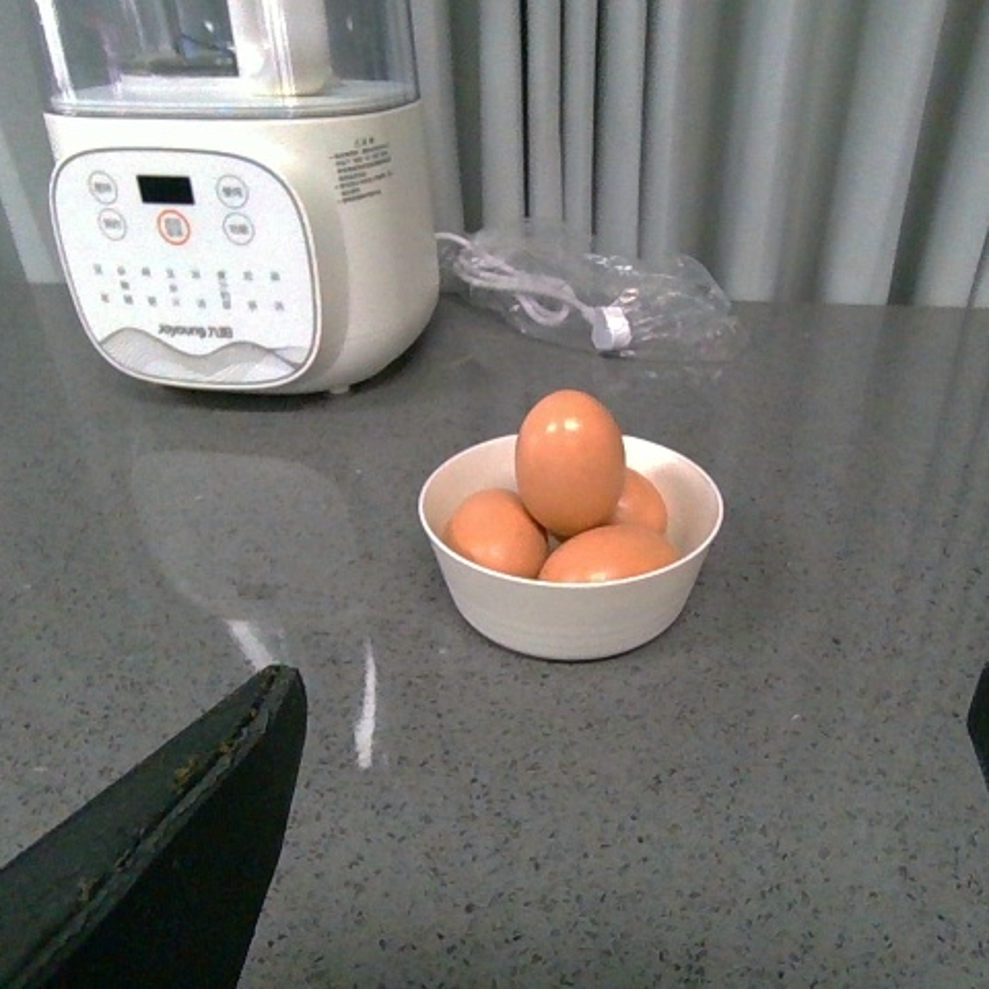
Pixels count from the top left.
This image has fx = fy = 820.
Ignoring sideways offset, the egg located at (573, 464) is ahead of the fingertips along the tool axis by twenty centimetres.
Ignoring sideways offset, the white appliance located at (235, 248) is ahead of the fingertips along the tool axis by thirty-seven centimetres.
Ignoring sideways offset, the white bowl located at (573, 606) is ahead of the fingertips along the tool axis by fifteen centimetres.
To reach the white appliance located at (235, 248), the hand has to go left.
